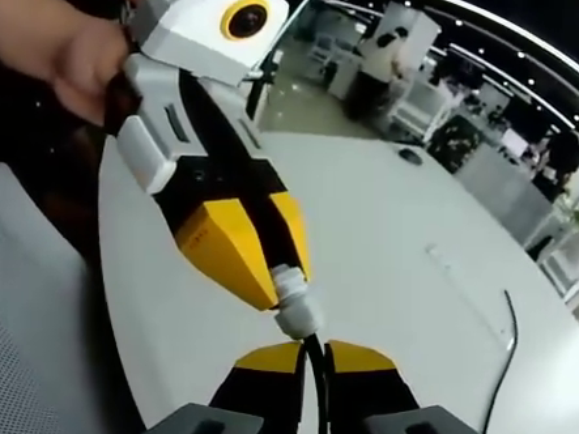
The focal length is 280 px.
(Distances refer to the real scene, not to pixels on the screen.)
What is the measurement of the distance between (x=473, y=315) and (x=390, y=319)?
8.86 inches

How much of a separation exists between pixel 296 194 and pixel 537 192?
998 mm

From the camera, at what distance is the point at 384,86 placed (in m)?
3.17

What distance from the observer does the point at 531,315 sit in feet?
1.63

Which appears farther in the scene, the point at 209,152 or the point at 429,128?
the point at 429,128

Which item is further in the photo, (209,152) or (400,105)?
(400,105)

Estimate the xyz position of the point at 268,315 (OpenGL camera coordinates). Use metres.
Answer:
(-0.027, -0.122, -0.327)

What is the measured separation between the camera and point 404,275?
0.46 meters

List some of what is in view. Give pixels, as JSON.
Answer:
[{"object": "black cable", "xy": [320, 407]}]

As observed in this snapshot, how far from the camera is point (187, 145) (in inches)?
4.38

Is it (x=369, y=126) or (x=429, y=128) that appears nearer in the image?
(x=429, y=128)

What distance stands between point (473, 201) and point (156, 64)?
3.652 feet

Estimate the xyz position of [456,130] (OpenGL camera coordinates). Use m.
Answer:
(1.657, 0.860, -2.291)

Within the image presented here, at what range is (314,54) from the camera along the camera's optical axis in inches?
160.17

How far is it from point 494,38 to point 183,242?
5.49 m

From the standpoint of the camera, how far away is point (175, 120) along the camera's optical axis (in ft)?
0.37

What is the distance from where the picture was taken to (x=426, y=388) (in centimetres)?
29.9

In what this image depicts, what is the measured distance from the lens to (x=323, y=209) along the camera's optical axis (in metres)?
0.53
